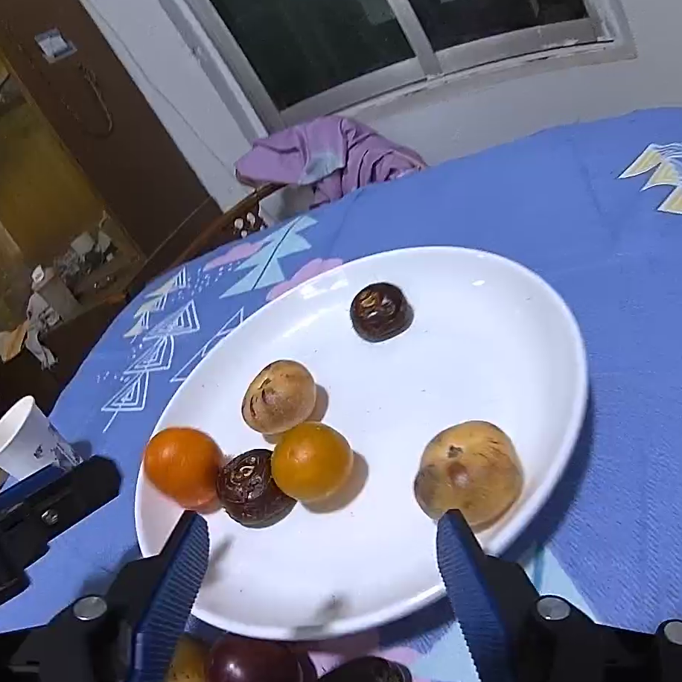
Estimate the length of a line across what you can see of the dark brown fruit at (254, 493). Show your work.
Physical size ≈ 3.9 cm
Edge pixels: (236, 456), (268, 523)
Size in pixels = sqrt((268 - 236)^2 + (523 - 456)^2) = 74 px
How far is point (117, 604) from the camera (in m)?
0.076
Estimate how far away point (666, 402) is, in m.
0.172
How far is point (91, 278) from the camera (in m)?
1.322
